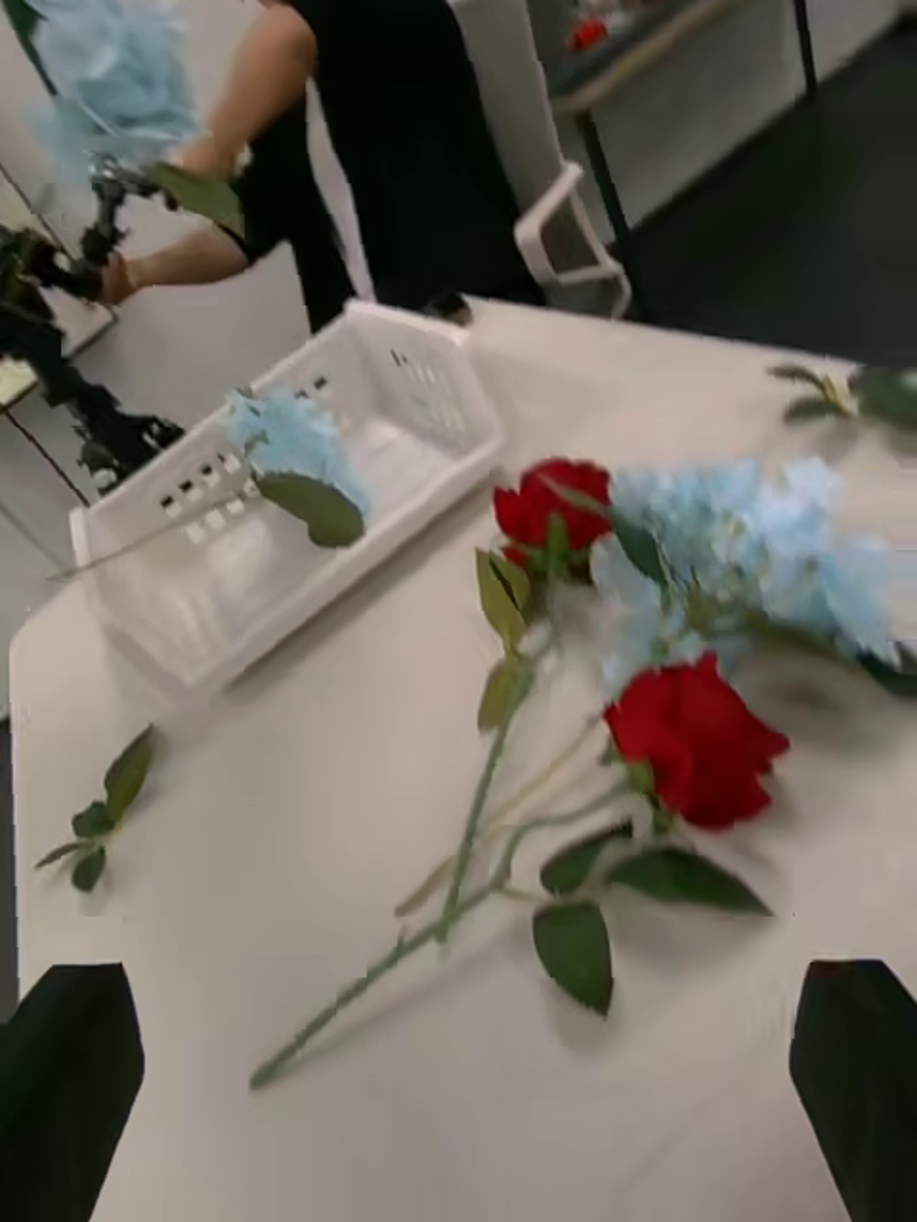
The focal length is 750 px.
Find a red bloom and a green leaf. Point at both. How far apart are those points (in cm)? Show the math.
Red bloom: at (702, 749), depth ≈ 32.0 cm
Green leaf: at (574, 948), depth ≈ 31.7 cm
Difference in the image plane ≈ 10.0 cm
Depth difference = 32.0 − 31.7 = 0.3 cm
Straight-line distance = √(difference in the image plane² + depth difference²) = √(10.0² + 0.3²) = 10.0 cm
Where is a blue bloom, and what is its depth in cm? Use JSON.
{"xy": [277, 430], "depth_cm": 63.8}
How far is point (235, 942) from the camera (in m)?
0.444
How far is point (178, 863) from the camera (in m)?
0.513
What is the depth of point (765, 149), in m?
2.787
